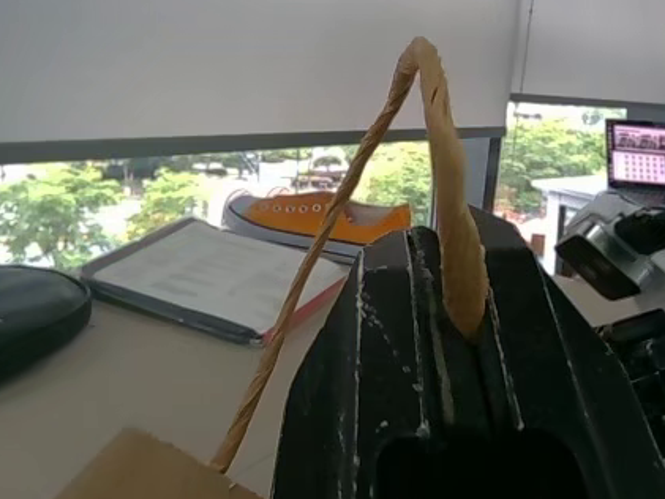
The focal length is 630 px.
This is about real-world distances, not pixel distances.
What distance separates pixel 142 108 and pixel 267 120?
22.3 cm

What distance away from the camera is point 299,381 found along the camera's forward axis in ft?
0.22

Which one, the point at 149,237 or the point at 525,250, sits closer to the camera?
the point at 525,250

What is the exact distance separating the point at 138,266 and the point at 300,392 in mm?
600

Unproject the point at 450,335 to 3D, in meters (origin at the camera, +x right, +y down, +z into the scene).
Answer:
(0.012, 0.009, 0.065)

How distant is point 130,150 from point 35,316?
44.3 centimetres

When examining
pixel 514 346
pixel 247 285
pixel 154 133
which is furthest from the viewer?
pixel 154 133

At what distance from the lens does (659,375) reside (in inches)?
10.62

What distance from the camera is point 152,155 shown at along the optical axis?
2.999 ft

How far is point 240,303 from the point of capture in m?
0.57

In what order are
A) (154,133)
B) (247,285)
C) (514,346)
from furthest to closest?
(154,133), (247,285), (514,346)

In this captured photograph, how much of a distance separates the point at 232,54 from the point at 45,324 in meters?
0.61

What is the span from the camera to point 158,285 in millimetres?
599

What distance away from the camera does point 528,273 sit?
0.232ft

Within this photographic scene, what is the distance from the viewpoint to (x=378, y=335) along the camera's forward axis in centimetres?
6.4

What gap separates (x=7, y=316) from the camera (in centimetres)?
49.5

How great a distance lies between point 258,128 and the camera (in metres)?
1.04

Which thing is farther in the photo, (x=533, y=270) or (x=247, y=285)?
(x=247, y=285)

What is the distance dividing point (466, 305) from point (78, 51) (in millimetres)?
870

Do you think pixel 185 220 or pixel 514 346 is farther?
pixel 185 220

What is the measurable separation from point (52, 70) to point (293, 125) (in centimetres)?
40.7

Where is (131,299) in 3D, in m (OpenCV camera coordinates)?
(-0.182, 0.044, 0.591)

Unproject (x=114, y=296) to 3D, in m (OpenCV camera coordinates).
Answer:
(-0.201, 0.042, 0.601)
